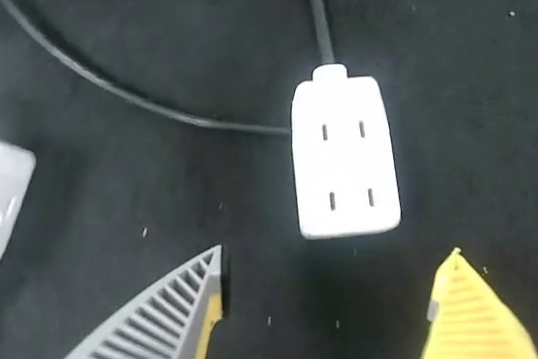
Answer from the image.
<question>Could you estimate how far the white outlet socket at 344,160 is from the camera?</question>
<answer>around 14.4 cm</answer>
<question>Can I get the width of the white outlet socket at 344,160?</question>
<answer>around 3.1 cm</answer>
